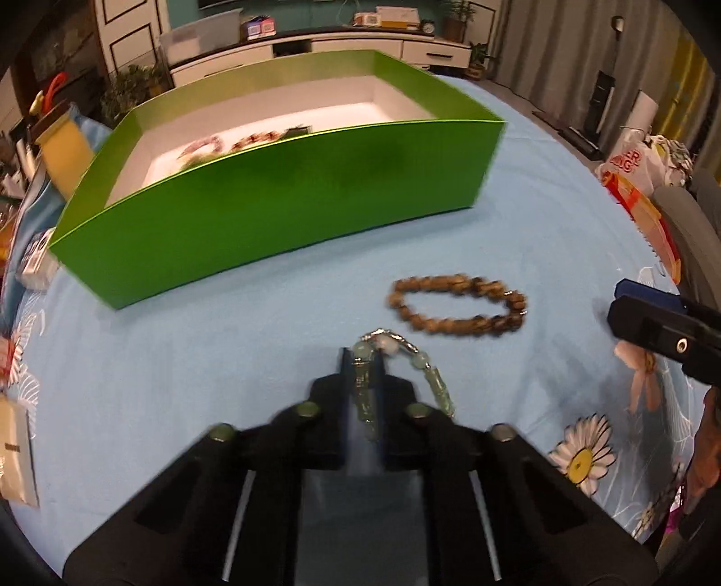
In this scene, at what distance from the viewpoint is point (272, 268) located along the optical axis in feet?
0.50

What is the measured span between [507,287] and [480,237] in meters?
0.04

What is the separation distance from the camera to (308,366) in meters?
0.12

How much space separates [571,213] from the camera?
0.20m

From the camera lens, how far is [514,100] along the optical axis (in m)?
1.60

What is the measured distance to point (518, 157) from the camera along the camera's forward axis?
23.9 centimetres

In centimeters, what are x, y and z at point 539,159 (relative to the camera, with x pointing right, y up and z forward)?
(20.5, 14.4, 24.5)

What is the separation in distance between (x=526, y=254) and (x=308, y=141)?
15.6 centimetres

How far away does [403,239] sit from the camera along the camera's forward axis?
0.17 metres

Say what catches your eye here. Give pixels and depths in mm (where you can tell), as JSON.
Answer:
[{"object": "green box", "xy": [279, 202], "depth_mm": 126}, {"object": "pale green bead bracelet", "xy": [427, 374]}, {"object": "brown bead bracelet", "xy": [455, 304]}, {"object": "yellow container", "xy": [66, 149]}]

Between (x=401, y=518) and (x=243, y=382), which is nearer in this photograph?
(x=401, y=518)

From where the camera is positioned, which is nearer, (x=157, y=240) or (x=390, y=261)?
(x=157, y=240)

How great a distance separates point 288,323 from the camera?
13.6 centimetres

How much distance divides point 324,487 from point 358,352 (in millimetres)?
66

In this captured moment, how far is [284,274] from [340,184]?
5.9 cm

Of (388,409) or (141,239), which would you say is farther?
(141,239)

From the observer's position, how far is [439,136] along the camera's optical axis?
0.404 ft

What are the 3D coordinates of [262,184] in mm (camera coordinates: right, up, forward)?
(-44, 46, 113)
